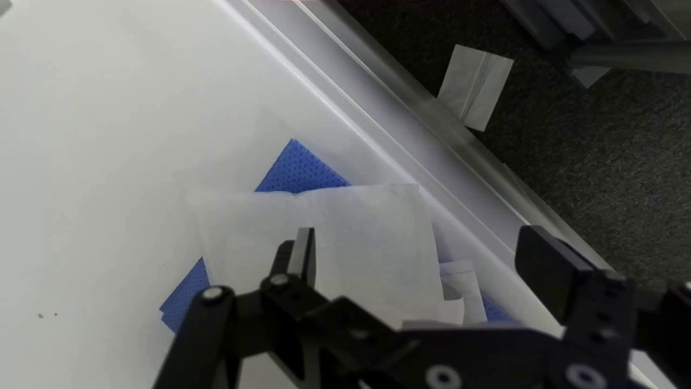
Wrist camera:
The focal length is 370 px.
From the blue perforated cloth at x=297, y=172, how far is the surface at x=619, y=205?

1159 millimeters

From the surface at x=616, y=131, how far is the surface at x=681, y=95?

152 millimeters

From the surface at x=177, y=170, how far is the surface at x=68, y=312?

185 millimeters

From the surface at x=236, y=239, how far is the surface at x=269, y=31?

128 millimeters

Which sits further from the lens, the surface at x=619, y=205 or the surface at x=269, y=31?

the surface at x=619, y=205

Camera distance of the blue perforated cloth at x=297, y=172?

212 millimeters

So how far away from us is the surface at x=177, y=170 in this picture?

240 millimeters

